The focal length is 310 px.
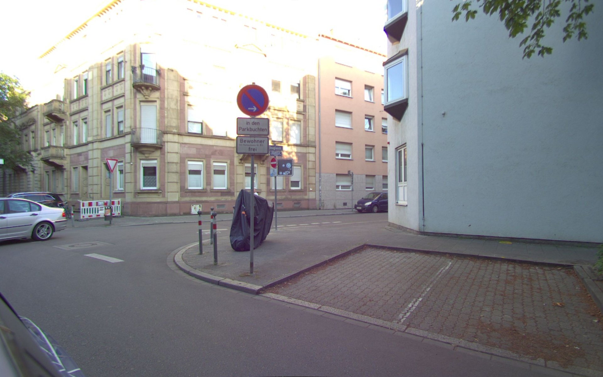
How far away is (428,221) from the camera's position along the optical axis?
9.51 m

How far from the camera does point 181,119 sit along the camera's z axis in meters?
20.2

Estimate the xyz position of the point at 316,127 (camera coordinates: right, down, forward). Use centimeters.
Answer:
(165, -483, 2589)

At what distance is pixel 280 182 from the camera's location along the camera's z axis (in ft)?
79.5

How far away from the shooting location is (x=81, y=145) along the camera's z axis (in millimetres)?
23739

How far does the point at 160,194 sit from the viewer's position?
19399 mm

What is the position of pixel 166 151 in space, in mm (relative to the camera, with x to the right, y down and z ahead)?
(-8098, -2158, 19550)

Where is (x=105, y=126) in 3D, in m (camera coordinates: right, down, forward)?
(-13.46, -4.17, 22.03)

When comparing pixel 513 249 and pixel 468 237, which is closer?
pixel 513 249

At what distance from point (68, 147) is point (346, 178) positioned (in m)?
23.1

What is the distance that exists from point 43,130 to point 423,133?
1315 inches

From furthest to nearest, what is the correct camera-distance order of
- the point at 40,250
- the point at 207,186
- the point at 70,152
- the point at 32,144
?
the point at 32,144, the point at 70,152, the point at 207,186, the point at 40,250

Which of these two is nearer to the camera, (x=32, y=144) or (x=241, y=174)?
(x=241, y=174)

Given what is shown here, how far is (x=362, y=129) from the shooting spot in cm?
2871

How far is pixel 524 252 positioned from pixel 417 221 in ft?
9.88

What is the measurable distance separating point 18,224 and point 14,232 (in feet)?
0.78

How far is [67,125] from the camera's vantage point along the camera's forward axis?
25316mm

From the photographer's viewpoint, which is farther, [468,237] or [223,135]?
[223,135]

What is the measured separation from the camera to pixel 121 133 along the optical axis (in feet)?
70.1

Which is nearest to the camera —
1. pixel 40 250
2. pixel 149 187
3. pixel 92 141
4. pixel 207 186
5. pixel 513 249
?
pixel 513 249

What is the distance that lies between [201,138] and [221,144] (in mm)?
1446

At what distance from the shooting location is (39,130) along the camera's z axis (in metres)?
29.1

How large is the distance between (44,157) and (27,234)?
20164 mm
